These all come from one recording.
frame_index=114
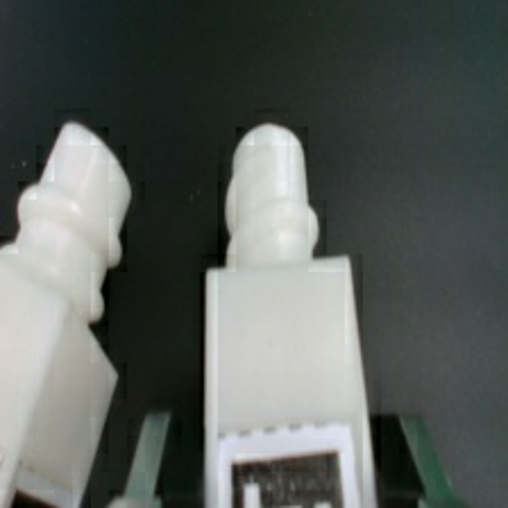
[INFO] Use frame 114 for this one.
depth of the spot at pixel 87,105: 4.9 inches
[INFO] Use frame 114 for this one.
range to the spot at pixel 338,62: 5.2 inches
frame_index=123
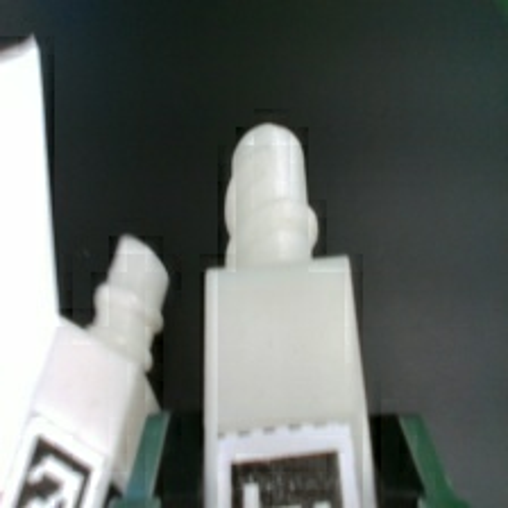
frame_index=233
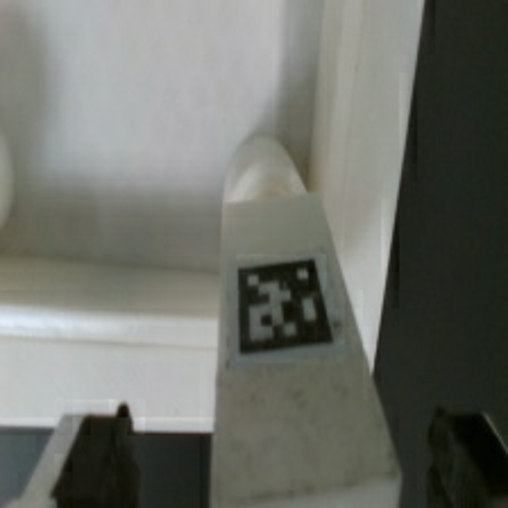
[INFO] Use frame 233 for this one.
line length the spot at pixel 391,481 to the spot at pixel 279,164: 3.3 inches
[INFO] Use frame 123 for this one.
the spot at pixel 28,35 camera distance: 7.6 inches
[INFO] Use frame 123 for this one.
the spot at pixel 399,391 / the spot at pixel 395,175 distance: 2.3 inches
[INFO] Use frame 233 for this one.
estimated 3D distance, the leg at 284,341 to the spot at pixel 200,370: 2.6 inches
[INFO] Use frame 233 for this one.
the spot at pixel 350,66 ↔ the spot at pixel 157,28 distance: 2.9 inches
